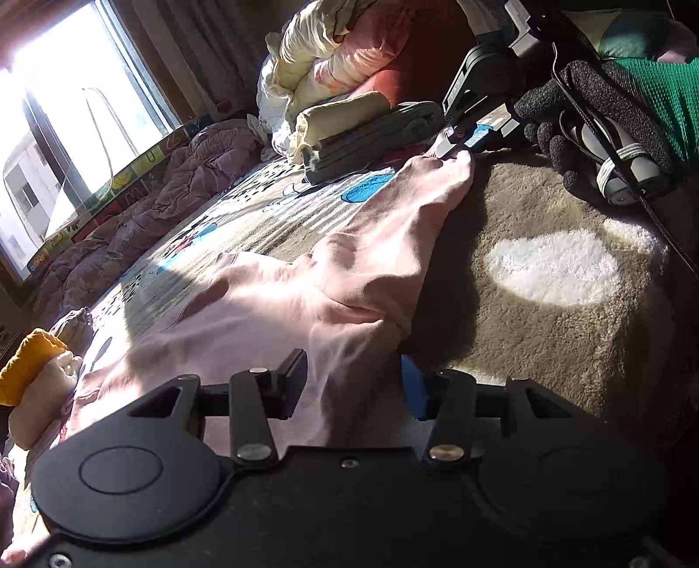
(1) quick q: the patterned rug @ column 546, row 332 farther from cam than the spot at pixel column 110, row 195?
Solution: nope
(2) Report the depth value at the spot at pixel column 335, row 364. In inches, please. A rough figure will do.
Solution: 6 inches
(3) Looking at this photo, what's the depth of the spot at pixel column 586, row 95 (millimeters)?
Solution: 129 millimeters
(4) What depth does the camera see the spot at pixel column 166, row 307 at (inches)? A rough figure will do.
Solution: 16 inches
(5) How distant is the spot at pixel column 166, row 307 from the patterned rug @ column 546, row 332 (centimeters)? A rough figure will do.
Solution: 45 centimeters
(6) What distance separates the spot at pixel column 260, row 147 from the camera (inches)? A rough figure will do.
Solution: 53 inches
